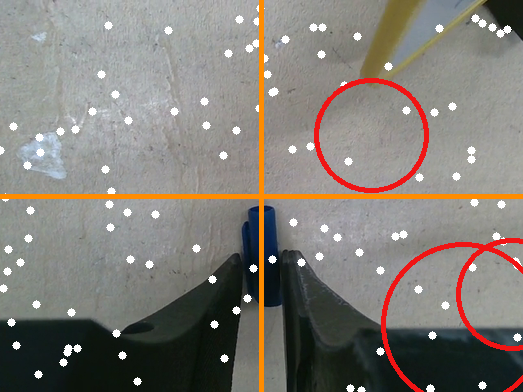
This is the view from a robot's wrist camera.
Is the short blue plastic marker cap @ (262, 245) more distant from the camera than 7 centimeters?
yep
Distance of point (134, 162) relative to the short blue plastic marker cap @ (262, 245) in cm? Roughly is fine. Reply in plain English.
They're about 6 centimeters apart.
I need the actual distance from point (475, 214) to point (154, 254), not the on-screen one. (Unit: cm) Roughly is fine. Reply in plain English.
Just about 14 centimeters.
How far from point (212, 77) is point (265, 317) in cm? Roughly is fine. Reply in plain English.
Close to 10 centimeters.
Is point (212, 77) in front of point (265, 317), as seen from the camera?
yep
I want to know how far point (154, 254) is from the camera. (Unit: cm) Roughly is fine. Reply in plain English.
Close to 15 centimeters.
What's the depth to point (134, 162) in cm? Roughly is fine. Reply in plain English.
Point (134, 162) sits about 14 centimeters away.
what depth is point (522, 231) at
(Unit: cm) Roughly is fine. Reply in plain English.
Looks like 16 centimeters.
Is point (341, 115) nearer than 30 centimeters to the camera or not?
yep
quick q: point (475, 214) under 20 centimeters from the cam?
yep
